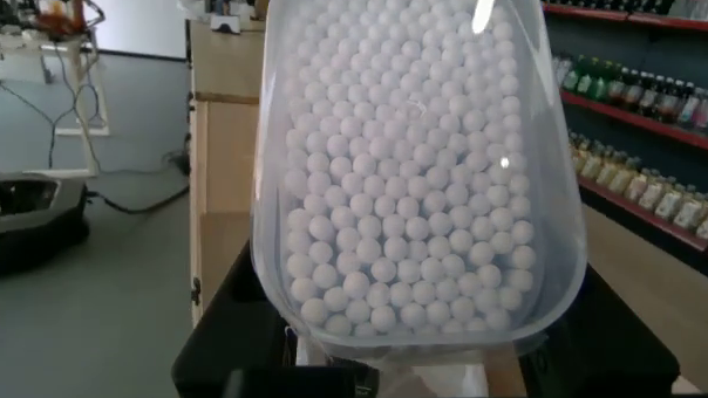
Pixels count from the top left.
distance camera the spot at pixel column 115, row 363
about 1.31 meters
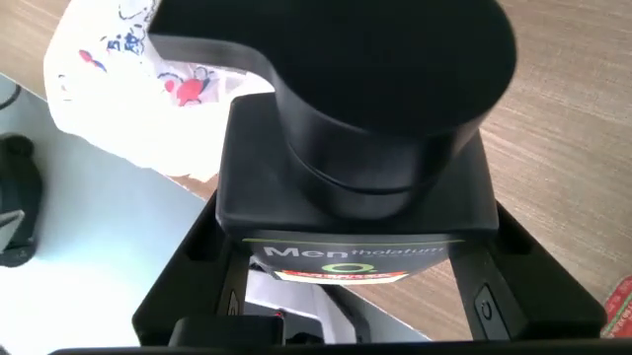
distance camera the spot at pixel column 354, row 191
about 0.06 meters
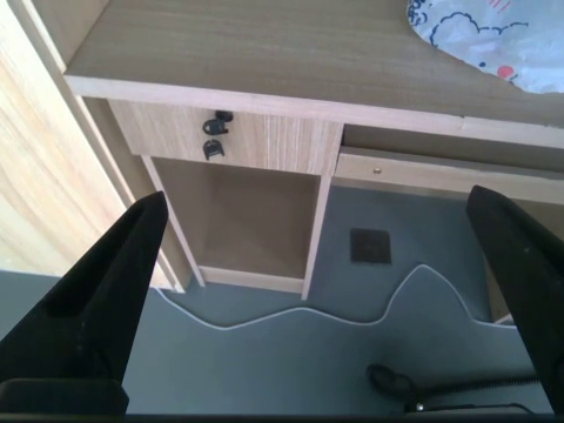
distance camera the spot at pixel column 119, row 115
about 0.51 meters
